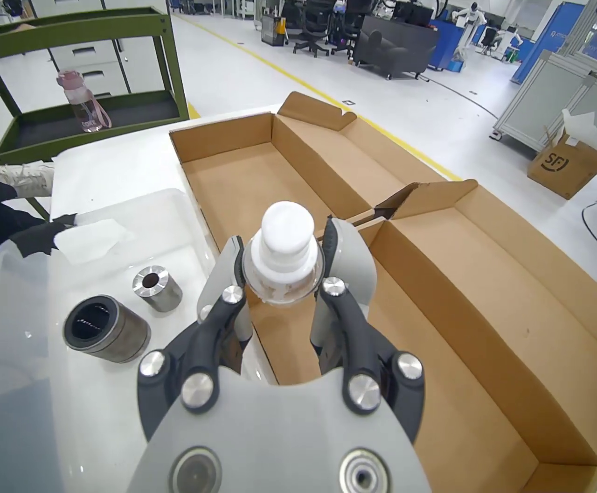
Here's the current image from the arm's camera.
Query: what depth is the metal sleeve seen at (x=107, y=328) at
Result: ~19 centimetres
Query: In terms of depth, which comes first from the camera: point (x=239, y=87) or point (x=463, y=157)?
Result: point (x=463, y=157)
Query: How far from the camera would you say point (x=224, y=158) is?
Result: ~46 centimetres
